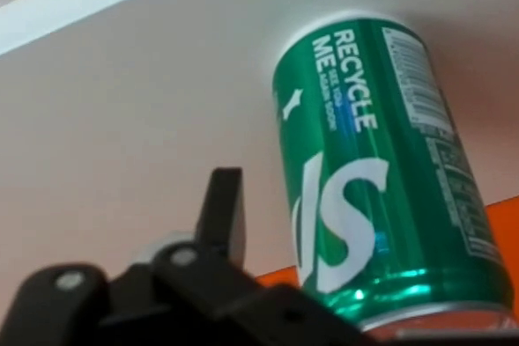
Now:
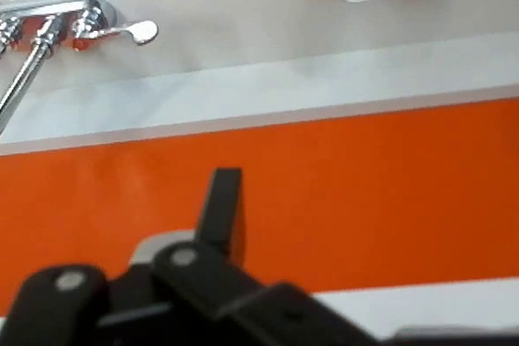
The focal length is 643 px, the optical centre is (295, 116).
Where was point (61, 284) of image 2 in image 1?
on the gripper
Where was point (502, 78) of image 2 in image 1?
out of view
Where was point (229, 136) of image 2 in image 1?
out of view
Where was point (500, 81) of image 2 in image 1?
out of view
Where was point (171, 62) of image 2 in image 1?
out of view
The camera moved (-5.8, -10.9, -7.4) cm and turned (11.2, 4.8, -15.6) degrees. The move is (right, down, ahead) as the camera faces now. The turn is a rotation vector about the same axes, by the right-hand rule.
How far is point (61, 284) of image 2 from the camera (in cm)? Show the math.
Match in image 1: it moves with the camera, so can't triangulate
Depth: about 10.7 cm
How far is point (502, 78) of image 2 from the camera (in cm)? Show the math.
Match in image 1: out of view, so can't triangulate
Depth: about 71.3 cm
